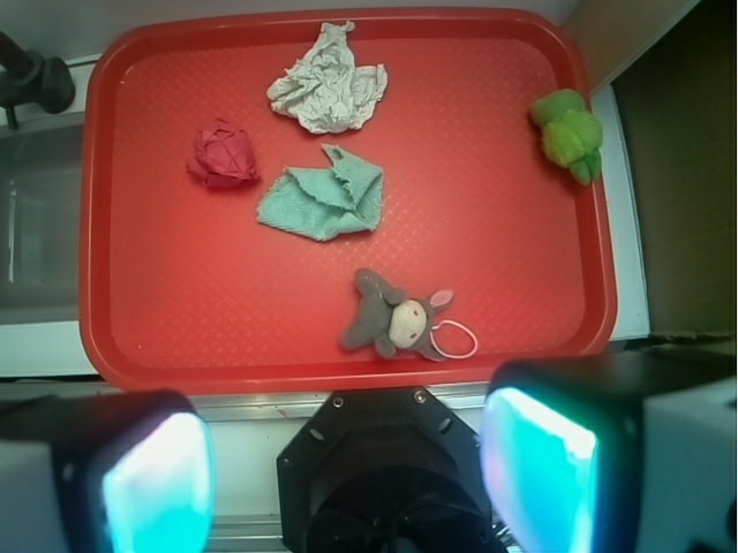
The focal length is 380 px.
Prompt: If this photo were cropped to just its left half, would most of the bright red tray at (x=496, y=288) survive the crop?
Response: No.

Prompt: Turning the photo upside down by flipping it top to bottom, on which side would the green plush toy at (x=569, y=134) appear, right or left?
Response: Right.

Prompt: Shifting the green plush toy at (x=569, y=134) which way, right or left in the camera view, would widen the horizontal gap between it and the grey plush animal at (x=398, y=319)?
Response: Right.

